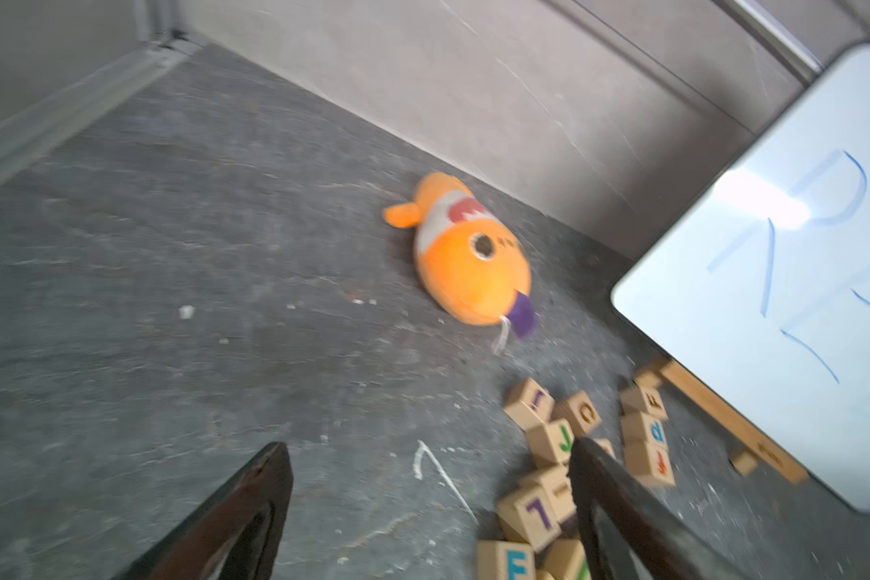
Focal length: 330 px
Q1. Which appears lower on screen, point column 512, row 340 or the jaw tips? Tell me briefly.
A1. In the photo, the jaw tips appear lower than point column 512, row 340.

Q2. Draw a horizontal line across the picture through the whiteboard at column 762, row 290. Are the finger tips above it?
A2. No.

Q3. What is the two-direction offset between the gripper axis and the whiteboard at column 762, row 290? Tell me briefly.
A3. Move the gripper 35.0 cm right and 7.7 cm down.

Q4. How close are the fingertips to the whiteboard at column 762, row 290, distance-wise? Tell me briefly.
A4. I estimate 43.0 cm.

